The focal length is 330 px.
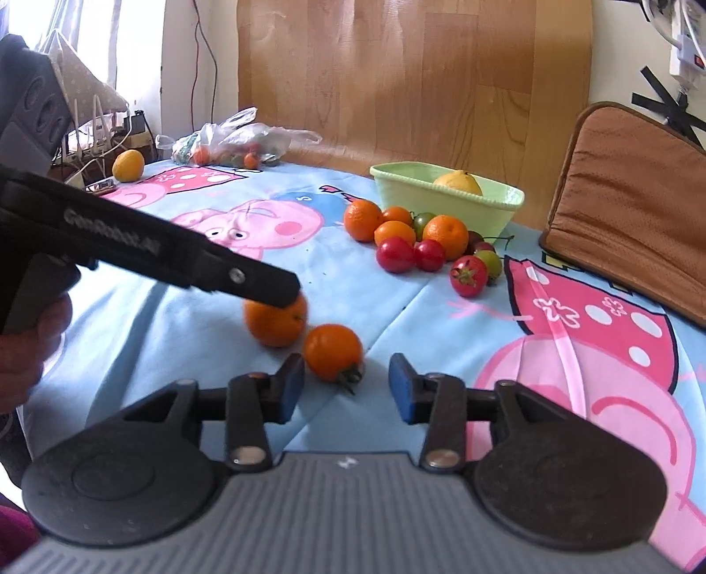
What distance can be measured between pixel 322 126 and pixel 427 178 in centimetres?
28.2

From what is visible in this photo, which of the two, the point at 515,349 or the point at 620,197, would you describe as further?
the point at 620,197

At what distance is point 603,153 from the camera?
331 millimetres

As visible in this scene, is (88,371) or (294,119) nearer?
(88,371)

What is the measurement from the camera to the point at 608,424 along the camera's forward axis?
125 mm

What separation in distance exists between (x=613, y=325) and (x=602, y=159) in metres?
0.29

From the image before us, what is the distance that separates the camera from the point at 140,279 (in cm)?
22.7

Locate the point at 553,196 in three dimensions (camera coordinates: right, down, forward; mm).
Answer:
(312, -132, 411)

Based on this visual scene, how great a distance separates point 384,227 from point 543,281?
155 mm

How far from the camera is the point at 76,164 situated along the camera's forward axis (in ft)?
1.85

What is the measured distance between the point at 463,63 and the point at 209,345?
1.646 feet

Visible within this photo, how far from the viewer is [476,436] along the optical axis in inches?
4.85

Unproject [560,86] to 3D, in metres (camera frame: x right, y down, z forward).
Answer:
(0.304, -0.282, 0.329)

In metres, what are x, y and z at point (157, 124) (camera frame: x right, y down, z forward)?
(-0.501, -0.427, 0.694)

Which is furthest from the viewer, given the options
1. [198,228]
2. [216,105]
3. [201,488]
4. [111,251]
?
[216,105]

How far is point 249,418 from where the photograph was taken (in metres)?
0.07

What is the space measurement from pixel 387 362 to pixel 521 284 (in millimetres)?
154

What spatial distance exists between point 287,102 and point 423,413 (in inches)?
27.85

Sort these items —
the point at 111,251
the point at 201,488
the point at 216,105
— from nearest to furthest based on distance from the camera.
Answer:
the point at 201,488 → the point at 111,251 → the point at 216,105

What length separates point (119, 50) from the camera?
26.86 inches

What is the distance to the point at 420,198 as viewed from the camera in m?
0.32

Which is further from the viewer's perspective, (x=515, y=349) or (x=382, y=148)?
(x=382, y=148)

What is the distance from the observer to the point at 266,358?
0.17m
